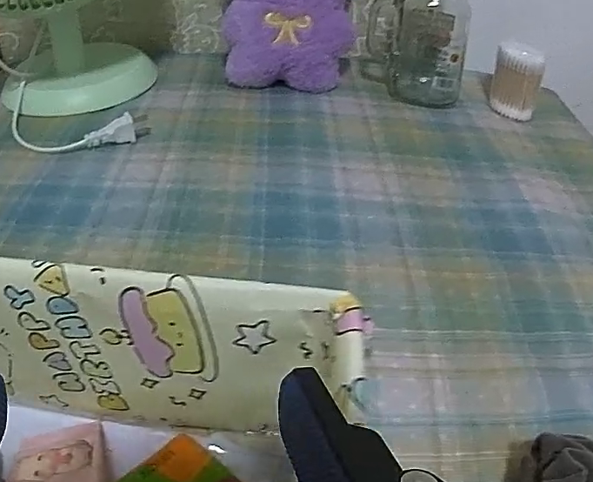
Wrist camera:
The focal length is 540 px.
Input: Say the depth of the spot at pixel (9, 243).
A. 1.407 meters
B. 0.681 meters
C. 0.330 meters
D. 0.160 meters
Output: C
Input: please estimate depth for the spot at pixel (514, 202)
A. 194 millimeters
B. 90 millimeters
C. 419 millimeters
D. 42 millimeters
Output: C
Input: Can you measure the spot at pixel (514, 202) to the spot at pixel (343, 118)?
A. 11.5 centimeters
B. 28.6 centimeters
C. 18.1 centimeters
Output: C
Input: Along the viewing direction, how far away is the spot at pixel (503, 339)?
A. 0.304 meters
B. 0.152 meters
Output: A
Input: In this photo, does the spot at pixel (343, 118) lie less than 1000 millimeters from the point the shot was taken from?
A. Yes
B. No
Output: A
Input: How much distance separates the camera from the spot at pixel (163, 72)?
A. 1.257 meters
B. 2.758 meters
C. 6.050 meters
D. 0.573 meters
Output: D
